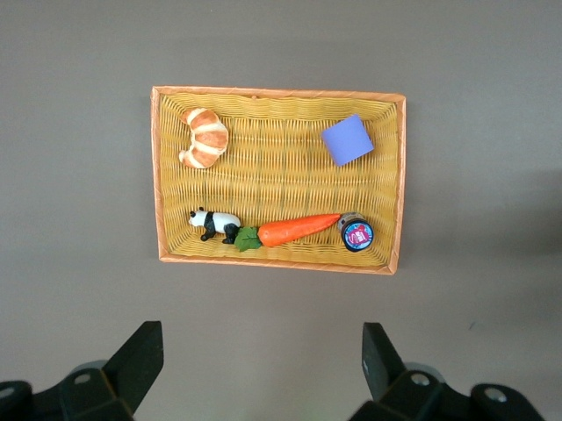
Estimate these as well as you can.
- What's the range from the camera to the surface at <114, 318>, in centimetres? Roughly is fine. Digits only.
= 66
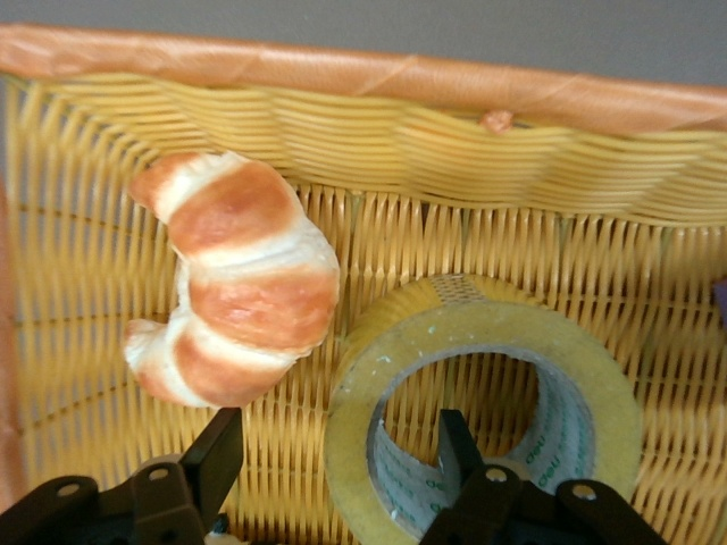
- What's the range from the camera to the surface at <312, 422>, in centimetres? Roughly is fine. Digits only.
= 20
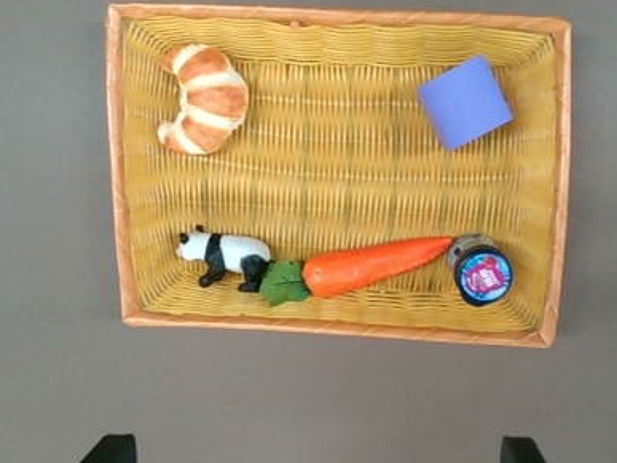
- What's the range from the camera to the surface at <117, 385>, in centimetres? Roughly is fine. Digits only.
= 66
